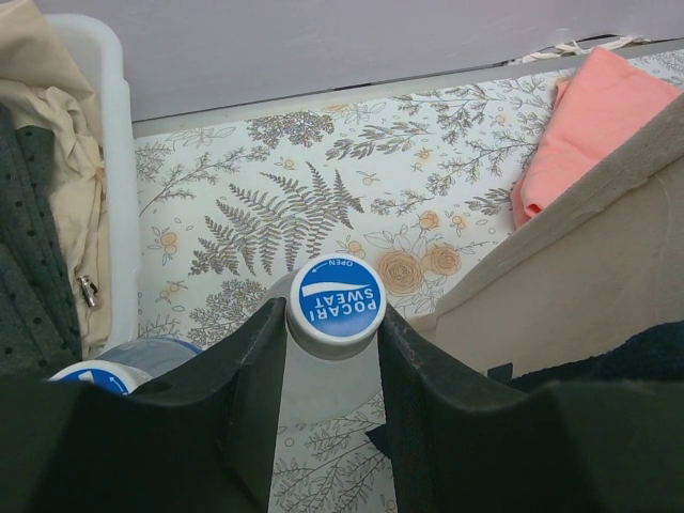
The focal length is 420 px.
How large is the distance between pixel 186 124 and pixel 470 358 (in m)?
0.332

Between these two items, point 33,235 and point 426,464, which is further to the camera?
point 33,235

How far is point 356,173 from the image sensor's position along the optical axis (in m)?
0.386

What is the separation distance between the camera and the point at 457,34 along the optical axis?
42.4 centimetres

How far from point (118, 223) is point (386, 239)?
211mm

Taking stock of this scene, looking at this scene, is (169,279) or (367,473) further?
(169,279)

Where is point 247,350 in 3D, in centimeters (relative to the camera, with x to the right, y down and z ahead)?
(-2.0, 2.1, 9.8)

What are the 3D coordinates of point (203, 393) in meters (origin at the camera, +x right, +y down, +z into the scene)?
(-0.022, 0.023, 0.071)

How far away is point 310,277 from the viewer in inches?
5.01

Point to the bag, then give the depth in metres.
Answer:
[577,278], 0.148 metres

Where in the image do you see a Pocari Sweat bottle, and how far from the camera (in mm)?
(335, 301), 124 mm

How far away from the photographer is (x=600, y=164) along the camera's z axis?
13.0 centimetres

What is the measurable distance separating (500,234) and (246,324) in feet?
1.022

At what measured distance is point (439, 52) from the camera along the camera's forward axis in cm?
43.8

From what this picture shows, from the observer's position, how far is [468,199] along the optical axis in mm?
385

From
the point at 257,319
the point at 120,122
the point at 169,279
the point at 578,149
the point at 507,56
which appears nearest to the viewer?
the point at 257,319

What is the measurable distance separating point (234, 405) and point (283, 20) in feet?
1.196

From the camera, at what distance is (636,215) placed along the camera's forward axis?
0.120m

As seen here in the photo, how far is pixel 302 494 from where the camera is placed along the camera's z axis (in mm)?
287
